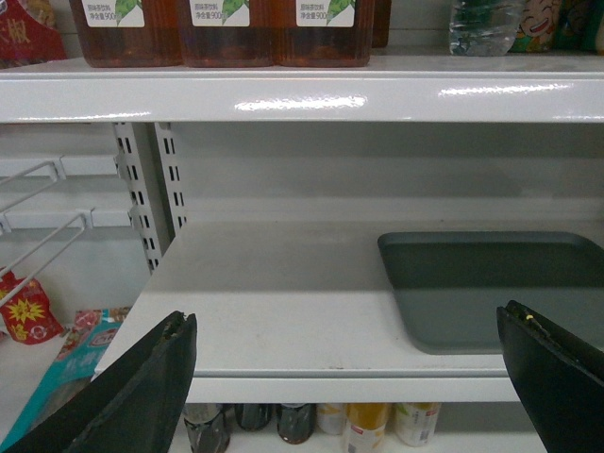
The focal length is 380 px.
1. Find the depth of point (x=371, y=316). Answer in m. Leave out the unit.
0.473
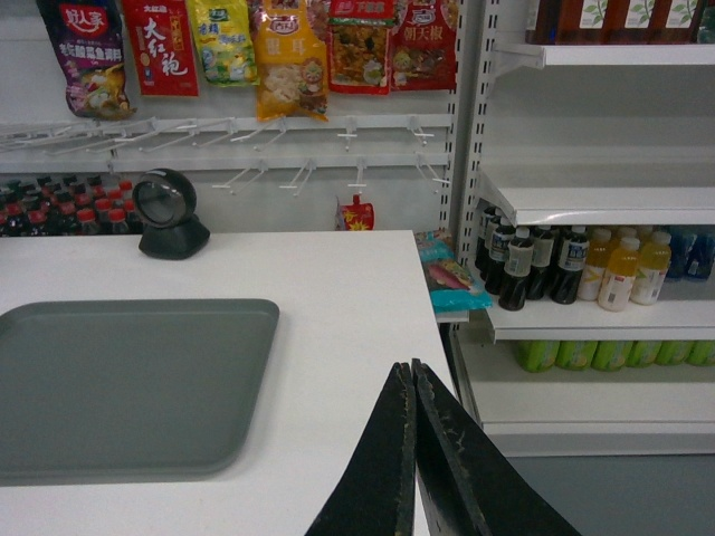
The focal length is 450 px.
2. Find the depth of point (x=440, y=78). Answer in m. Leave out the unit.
1.032
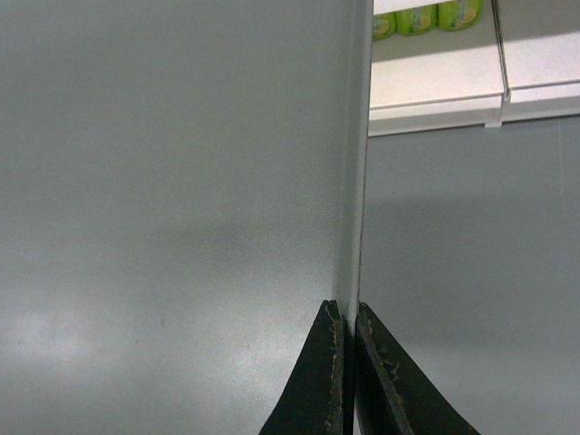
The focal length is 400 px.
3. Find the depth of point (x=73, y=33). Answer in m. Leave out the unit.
0.178
